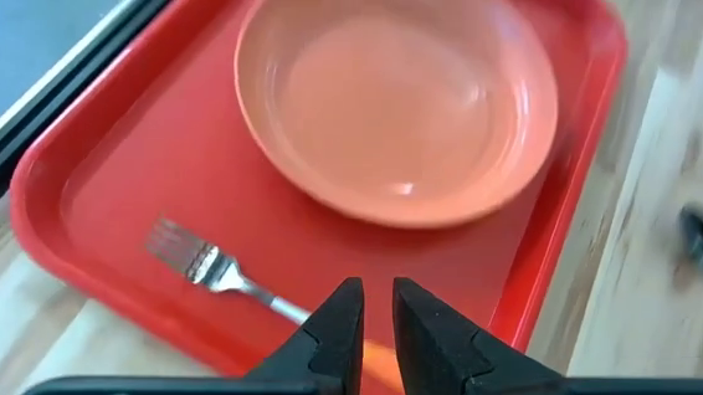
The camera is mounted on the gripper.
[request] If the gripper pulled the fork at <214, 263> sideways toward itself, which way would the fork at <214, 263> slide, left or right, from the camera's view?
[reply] right
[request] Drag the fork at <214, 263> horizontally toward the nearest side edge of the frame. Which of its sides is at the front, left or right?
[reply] left
